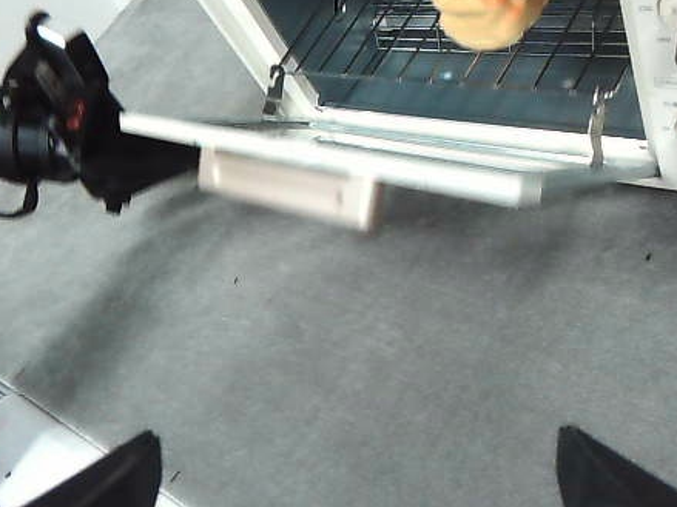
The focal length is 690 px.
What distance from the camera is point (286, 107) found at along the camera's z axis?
55.8 centimetres

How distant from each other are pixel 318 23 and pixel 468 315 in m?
0.256

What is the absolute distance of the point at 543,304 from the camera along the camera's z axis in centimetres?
41.5

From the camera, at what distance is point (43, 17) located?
0.463 m

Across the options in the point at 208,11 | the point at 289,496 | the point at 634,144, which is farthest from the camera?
the point at 208,11

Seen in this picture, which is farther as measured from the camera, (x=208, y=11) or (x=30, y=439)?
(x=30, y=439)

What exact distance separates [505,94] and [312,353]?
0.228 m

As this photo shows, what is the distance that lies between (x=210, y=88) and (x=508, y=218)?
0.396 meters

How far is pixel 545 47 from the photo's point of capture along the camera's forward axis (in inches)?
19.62

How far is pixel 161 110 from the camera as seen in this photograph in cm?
75.9

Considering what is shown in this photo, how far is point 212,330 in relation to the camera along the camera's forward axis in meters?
0.533

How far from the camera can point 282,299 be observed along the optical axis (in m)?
0.517

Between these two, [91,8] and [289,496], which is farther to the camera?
[91,8]

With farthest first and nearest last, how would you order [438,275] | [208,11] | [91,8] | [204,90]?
[91,8] > [204,90] > [208,11] > [438,275]

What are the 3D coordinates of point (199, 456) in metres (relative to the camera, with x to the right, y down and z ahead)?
(-0.094, 0.138, 0.468)

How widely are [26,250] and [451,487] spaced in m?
0.527

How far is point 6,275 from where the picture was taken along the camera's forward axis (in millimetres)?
710

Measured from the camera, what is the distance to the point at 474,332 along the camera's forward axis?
1.400ft

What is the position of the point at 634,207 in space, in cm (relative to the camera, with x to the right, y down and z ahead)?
(18.2, -2.8, 42.6)

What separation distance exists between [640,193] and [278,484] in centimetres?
28.9

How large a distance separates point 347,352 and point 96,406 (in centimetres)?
21.6

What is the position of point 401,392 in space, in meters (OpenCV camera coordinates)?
(0.039, 0.086, 0.425)

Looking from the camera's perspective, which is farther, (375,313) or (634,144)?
(375,313)
